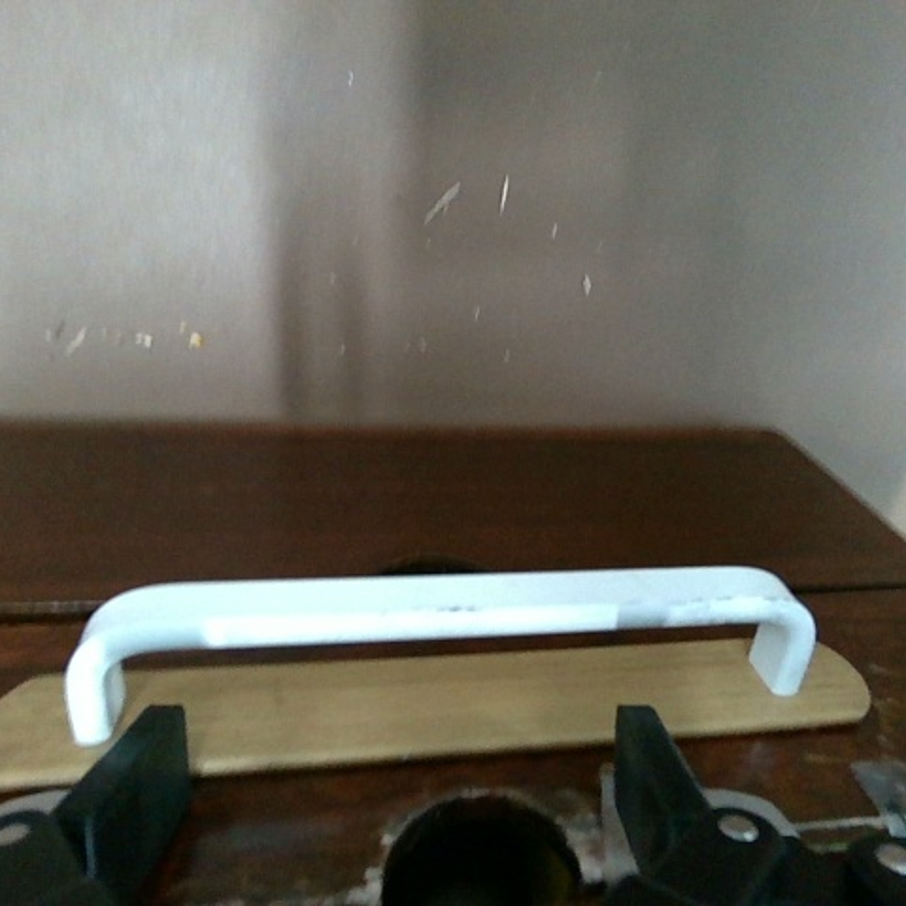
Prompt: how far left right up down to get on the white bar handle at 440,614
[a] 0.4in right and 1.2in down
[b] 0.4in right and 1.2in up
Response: b

